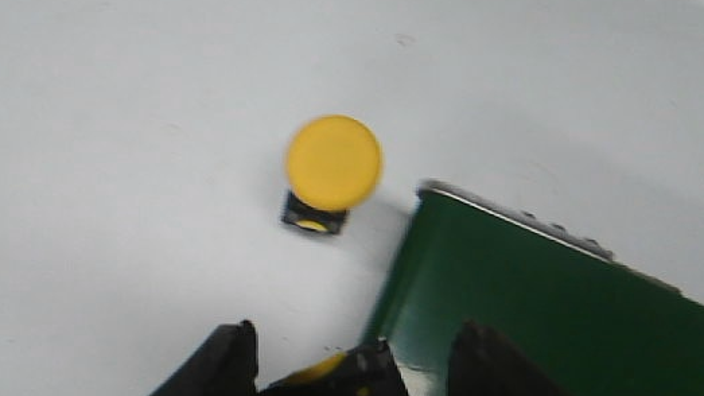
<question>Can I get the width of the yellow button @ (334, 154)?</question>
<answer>Just about 36 mm.</answer>
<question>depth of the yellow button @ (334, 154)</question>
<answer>Approximately 253 mm.</answer>
